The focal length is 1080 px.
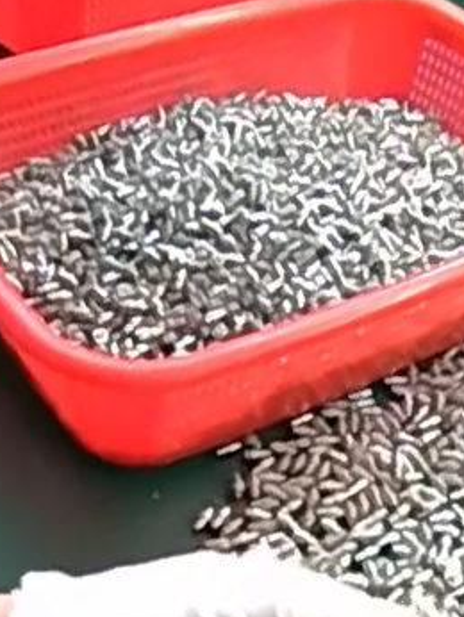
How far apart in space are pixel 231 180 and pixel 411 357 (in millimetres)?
107

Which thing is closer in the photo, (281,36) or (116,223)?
(116,223)

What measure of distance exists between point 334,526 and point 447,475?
51mm

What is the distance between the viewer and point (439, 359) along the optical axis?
44.9 centimetres

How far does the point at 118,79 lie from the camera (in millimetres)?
503

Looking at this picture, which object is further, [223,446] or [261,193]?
[261,193]

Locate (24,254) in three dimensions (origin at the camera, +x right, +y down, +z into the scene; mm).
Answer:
(-84, -22, 438)

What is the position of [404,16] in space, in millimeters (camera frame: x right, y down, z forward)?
(87, -148, 545)

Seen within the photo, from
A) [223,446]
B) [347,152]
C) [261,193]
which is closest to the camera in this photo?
[223,446]

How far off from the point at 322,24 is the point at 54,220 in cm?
18.3

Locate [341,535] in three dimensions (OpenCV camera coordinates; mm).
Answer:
(39, 82, 384)

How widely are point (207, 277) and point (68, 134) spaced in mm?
120

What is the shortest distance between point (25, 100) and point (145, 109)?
0.064 m

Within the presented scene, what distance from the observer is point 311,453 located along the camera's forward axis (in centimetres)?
41.0

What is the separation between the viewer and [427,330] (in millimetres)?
421

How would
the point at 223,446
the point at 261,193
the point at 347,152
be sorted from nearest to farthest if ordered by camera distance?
1. the point at 223,446
2. the point at 261,193
3. the point at 347,152

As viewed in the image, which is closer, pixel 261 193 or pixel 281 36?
pixel 261 193

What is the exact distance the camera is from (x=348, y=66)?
22.04 inches

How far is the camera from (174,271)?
16.83 inches

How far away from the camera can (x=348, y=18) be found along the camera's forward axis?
0.541 m

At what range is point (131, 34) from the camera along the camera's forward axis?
19.64 inches

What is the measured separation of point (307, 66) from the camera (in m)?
0.555

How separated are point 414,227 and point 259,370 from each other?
5.31 inches
